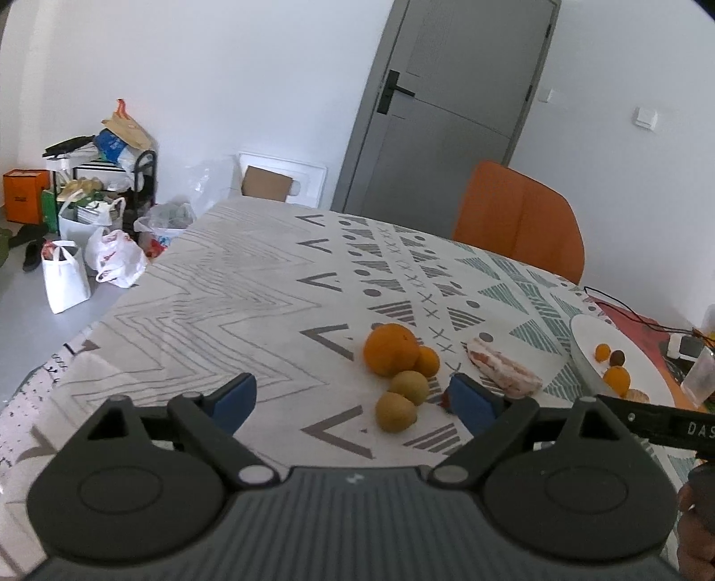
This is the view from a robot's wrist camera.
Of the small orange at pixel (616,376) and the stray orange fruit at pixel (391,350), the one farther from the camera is the small orange.
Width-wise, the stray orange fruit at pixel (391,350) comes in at 42 mm.
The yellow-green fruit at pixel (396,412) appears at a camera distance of 205 mm.
